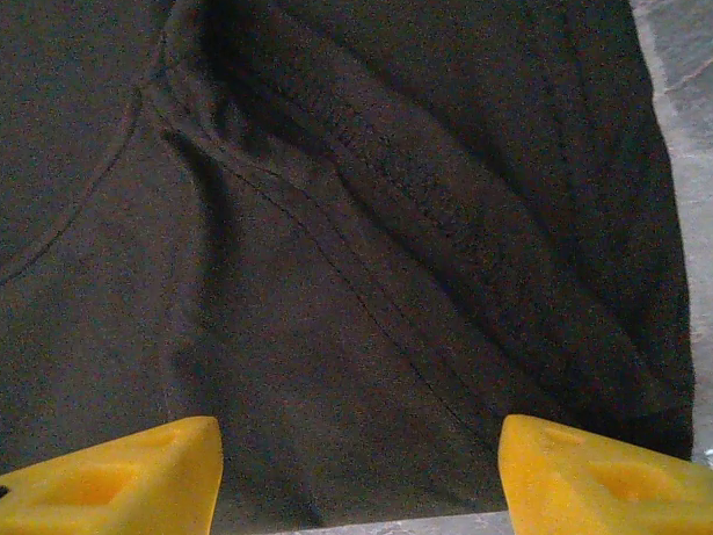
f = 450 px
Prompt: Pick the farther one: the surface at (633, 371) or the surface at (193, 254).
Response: the surface at (193, 254)

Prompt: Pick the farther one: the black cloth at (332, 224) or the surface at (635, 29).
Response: the black cloth at (332, 224)

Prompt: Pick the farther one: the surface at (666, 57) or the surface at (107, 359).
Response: the surface at (107, 359)

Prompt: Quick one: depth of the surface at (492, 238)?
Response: 10.7 centimetres

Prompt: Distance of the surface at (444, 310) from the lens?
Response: 11.0 centimetres

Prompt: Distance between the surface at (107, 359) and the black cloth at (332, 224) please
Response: 10.5 centimetres

